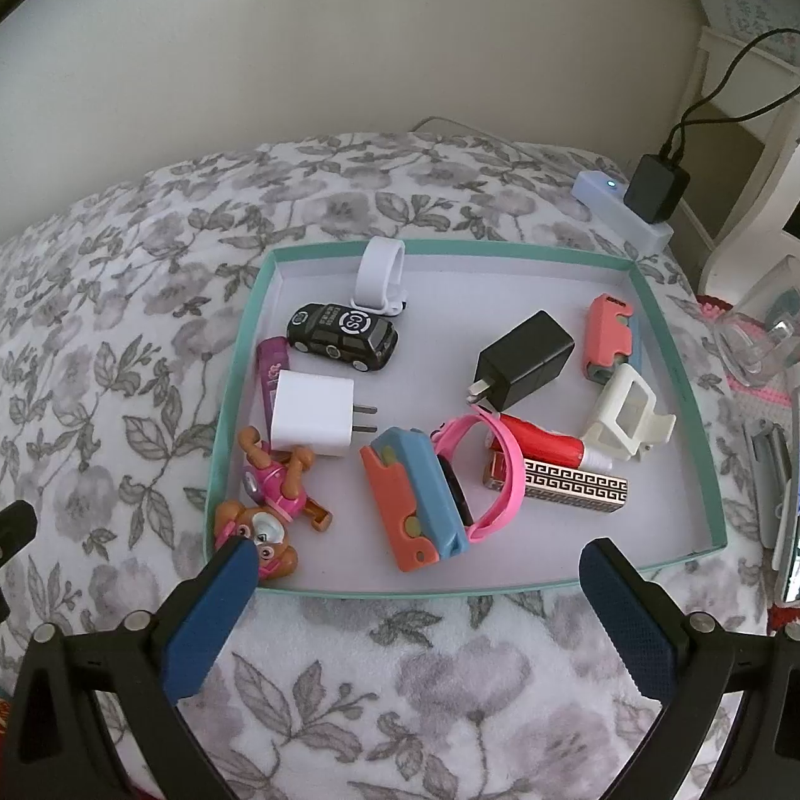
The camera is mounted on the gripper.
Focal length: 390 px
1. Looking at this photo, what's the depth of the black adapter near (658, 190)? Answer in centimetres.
26
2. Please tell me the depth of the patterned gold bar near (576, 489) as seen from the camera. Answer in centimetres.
19
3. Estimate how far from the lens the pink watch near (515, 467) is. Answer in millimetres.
176
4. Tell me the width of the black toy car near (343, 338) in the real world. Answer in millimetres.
34
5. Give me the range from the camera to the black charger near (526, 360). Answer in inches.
8
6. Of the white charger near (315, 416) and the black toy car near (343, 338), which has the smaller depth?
white charger
